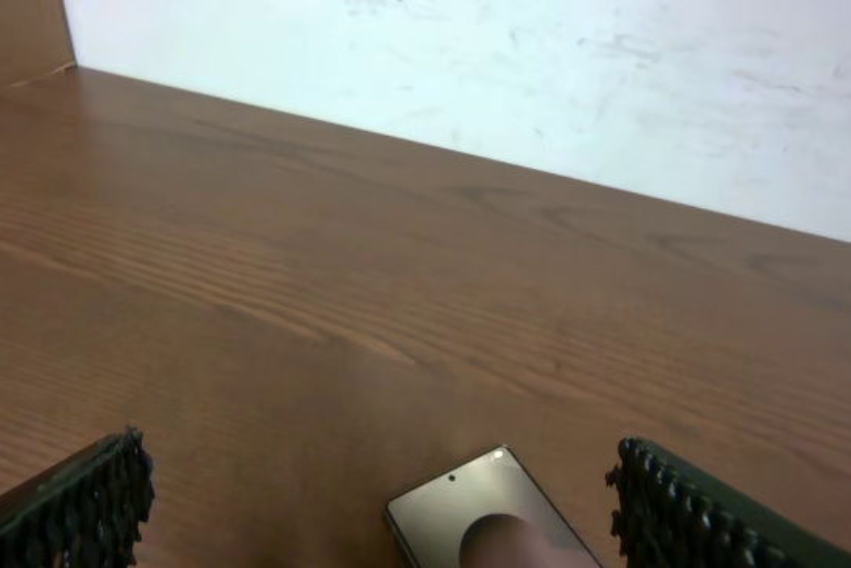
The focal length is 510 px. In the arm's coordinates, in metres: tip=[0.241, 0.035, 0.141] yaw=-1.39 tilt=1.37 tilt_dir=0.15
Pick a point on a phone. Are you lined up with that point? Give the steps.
Phone: at (478, 519)
Going straight down, the gripper lands: below the picture
Gap right in the picture ≈ 0.063 m
Gap up in the picture ≈ 0.069 m
Picture right, in the arm's axes = (cos(yaw), sin(yaw)) = (cos(-1.39), sin(-1.39)) = (0.180, -0.984)
Picture up, in the arm's axes = (-sin(yaw), cos(yaw)) = (0.984, 0.180)
Move = gap right × picture right + gap up × picture up = 0.063 × (0.180, -0.984) + 0.069 × (0.984, 0.180) = (0.079, -0.050) m
New position = tip + move = (0.241, 0.035) + (0.079, -0.050) = (0.320, -0.015) m
Distance to move = √(0.079² + (-0.050)²) = 0.093 m
Lined up (within 0.02 m)? 0.093 ≥ 0.02, so no
